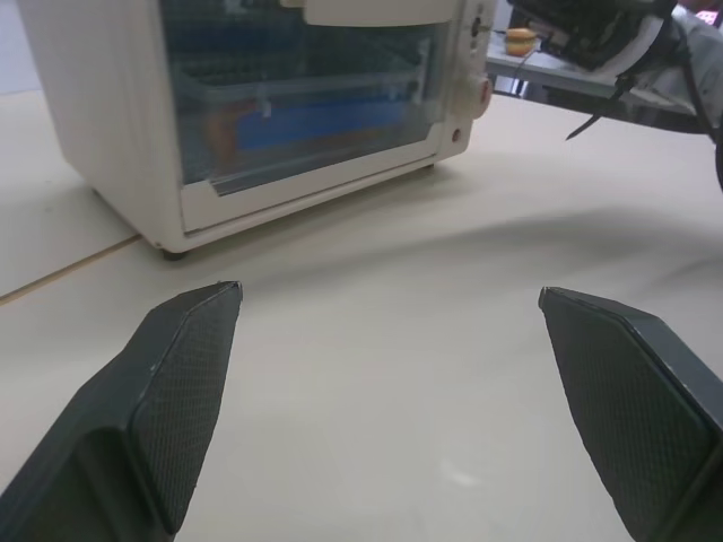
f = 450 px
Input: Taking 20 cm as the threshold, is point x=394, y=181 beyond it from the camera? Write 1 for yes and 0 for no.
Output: 1
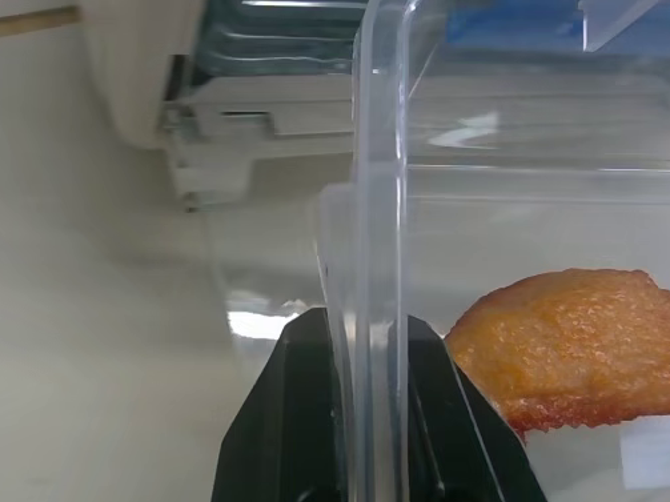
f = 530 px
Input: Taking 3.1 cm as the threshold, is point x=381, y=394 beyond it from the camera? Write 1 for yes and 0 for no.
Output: 1
